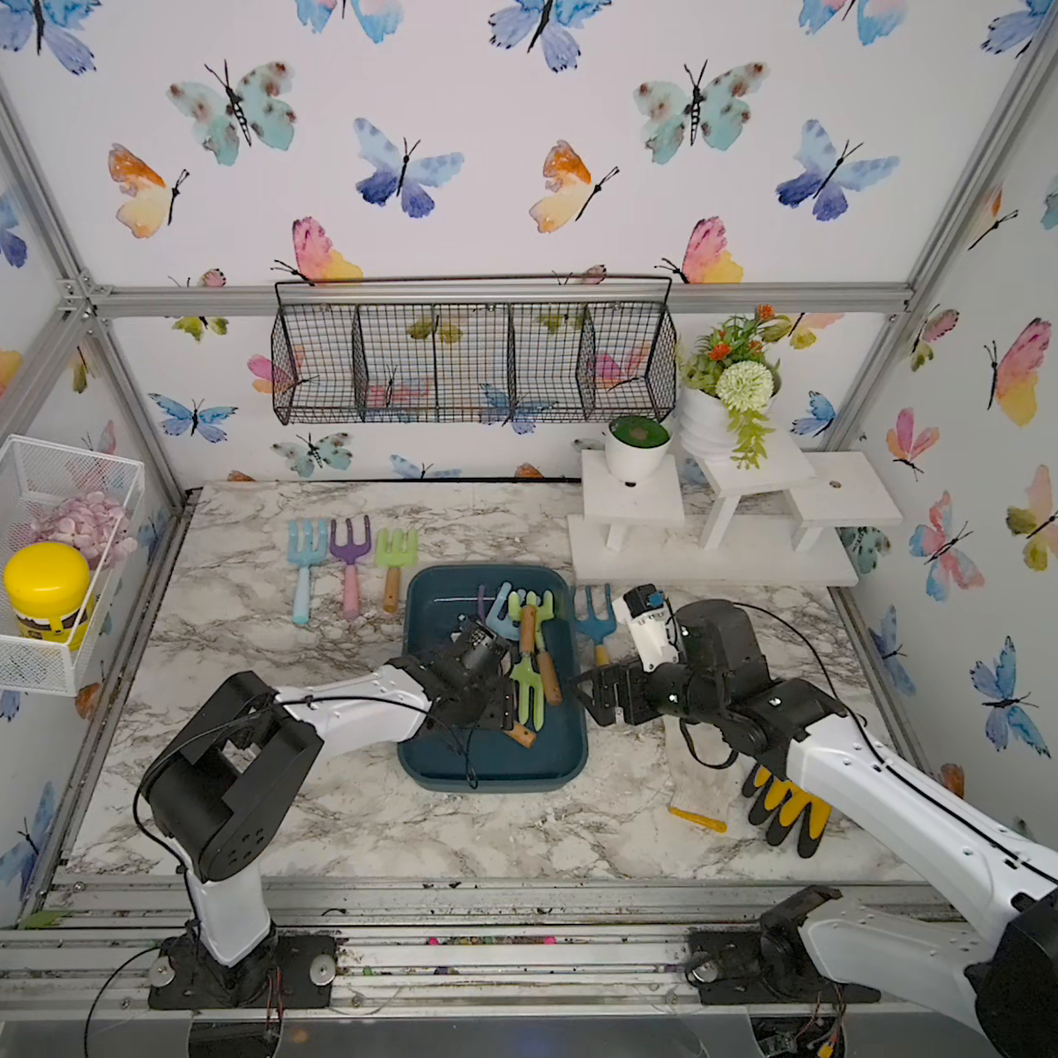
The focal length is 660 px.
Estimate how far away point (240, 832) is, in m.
0.47
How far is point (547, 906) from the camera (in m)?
0.82
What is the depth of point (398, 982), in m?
0.75
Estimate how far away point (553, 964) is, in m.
0.77
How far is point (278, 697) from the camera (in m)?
0.52
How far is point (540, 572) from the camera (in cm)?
103.3
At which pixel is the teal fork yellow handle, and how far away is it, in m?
(594, 625), 1.059 m
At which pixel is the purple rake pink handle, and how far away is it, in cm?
(350, 577), 110.2 cm
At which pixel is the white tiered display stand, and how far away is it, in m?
(760, 542), 1.132 m
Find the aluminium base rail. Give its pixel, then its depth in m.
(537, 949), 0.779 m
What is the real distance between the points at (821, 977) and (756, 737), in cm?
26.4
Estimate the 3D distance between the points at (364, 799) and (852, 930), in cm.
55.9
